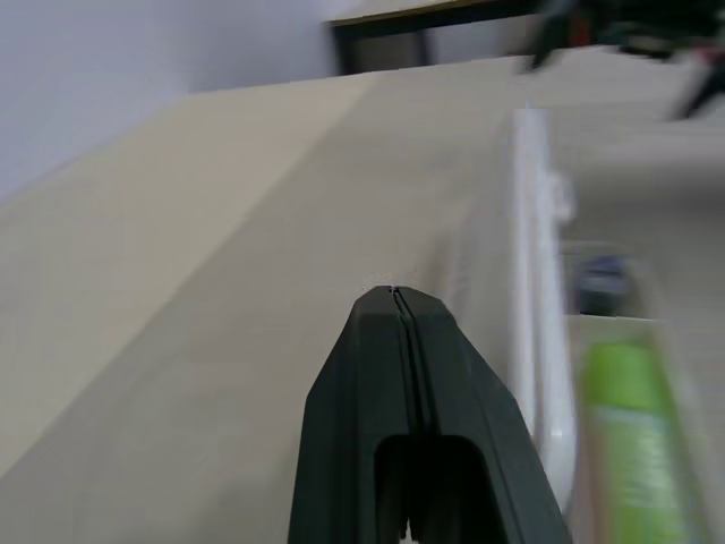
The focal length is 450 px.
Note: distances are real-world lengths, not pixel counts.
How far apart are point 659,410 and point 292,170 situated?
0.34m

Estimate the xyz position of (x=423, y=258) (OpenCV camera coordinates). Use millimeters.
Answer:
(37, -9, 269)

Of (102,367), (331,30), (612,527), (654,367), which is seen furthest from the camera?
(331,30)

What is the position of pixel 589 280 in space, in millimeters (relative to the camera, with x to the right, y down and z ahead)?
(118, 4, 229)

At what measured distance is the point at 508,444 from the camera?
6.0cm

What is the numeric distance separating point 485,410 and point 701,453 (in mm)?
154

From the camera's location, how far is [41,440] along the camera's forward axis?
20.9cm

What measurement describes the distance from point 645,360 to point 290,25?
0.85 metres

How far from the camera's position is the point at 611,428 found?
16.2 centimetres

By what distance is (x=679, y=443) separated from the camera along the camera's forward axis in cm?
16.5

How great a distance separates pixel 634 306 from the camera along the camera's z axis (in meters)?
0.22

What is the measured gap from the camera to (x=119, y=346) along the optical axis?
25.6 cm

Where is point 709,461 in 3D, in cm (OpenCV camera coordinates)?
(12.6, 6.8, 15.9)

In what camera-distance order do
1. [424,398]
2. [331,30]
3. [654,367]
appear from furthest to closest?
[331,30]
[654,367]
[424,398]

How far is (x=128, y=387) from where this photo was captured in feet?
0.75

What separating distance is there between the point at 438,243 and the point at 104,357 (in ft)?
0.68

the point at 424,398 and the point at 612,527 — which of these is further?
the point at 612,527

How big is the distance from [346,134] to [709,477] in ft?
1.35

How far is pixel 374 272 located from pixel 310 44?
75.2cm

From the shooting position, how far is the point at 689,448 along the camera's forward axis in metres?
0.17

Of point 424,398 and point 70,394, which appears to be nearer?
point 424,398

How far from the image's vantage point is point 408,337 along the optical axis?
0.07 metres

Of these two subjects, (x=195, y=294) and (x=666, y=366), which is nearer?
(x=666, y=366)
